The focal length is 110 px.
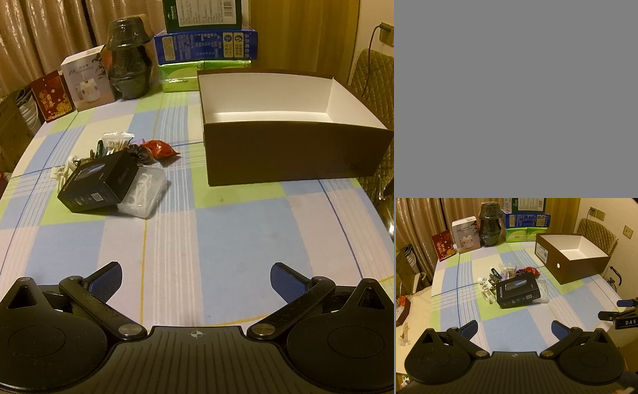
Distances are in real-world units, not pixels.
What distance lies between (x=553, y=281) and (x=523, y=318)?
0.664 ft

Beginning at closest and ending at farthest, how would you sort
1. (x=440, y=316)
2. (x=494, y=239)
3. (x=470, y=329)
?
1. (x=470, y=329)
2. (x=440, y=316)
3. (x=494, y=239)

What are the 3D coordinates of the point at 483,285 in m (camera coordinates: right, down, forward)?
(-0.099, -0.026, 0.346)

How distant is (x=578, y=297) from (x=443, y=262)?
656mm

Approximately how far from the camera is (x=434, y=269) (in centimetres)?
130.4

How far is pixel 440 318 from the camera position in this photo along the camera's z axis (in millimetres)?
308

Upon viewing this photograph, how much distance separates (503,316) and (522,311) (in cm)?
5.9

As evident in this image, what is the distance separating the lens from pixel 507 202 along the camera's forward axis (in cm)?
48.3

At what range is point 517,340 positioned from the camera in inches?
10.88

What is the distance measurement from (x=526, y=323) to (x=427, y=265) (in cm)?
161.3

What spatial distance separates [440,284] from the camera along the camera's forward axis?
0.400 metres

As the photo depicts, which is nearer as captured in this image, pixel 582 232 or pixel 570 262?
pixel 570 262

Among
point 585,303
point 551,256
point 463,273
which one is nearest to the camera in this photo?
point 585,303

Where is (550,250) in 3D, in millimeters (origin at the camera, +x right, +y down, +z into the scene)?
(137, -171, 402)

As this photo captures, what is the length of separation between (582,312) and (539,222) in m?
0.531

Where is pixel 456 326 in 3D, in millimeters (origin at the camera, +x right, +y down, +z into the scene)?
(-174, 96, 296)

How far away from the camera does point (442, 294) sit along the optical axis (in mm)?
371

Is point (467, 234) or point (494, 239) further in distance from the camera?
point (494, 239)

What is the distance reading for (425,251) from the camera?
1.064m

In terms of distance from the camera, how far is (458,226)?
425 millimetres

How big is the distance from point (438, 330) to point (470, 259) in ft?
1.192

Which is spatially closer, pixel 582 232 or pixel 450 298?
pixel 450 298

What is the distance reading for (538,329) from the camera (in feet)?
0.968
